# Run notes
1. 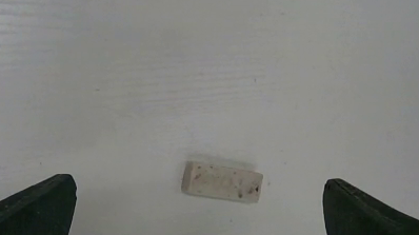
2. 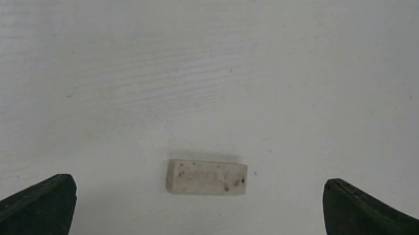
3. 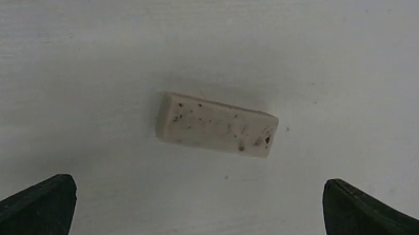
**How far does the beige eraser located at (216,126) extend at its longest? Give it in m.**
Approximately 0.05 m.

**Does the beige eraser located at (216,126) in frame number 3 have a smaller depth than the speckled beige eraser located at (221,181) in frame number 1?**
Yes.

